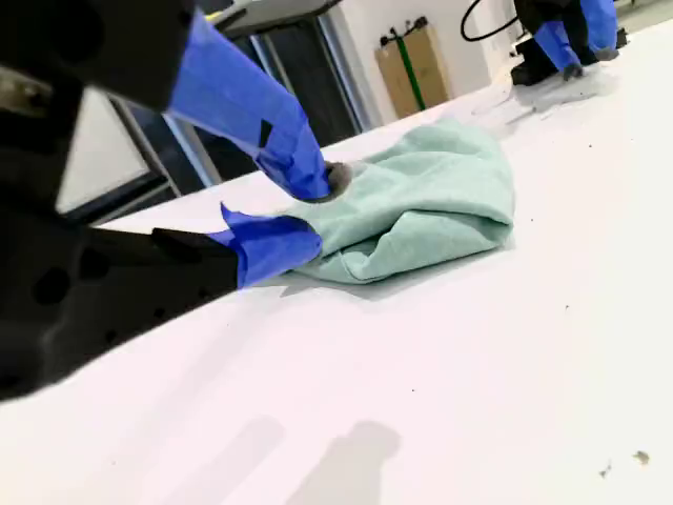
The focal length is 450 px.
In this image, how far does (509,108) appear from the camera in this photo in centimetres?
52.0

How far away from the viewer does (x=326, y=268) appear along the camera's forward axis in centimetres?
25.4

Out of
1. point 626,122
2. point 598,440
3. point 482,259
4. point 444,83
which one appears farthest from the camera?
point 444,83

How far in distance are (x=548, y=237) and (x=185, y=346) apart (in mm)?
211

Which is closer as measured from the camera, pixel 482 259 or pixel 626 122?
pixel 482 259

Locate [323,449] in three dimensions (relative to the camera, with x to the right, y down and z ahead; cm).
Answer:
(-1.2, 7.5, 15.2)

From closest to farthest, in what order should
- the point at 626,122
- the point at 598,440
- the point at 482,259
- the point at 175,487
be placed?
the point at 598,440 < the point at 175,487 < the point at 482,259 < the point at 626,122

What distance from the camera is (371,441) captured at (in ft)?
0.48

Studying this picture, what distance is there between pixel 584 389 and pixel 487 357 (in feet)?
0.11

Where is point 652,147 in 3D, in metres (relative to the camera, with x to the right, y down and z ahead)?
(0.177, -0.064, 0.281)

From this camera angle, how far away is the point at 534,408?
0.441ft

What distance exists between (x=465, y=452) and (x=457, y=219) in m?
0.13

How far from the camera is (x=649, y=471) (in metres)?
0.11

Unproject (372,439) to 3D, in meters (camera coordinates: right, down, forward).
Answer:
(0.004, 0.070, 0.148)

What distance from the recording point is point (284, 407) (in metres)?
0.18

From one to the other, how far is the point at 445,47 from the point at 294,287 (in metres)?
2.59

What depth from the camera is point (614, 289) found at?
0.556 feet

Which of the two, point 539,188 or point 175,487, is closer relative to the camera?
point 175,487

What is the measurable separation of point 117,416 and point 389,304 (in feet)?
0.47

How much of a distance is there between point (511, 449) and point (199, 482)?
4.23 inches

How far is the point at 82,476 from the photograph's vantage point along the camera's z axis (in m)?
0.19

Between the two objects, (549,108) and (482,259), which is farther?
(549,108)

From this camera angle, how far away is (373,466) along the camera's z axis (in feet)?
0.45
